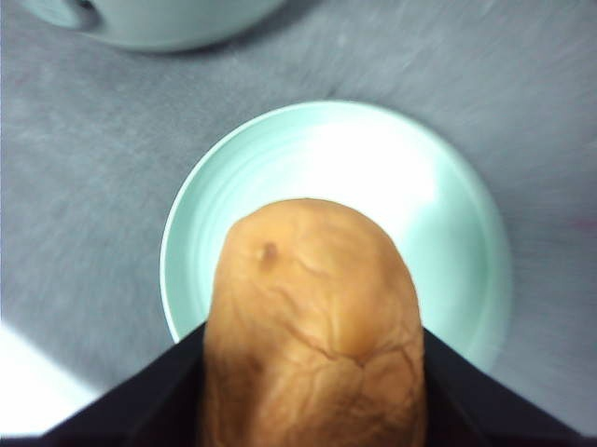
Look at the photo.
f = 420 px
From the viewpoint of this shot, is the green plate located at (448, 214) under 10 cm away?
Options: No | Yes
No
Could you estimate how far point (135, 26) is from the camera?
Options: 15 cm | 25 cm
25 cm
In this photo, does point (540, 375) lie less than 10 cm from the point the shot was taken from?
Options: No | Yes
No
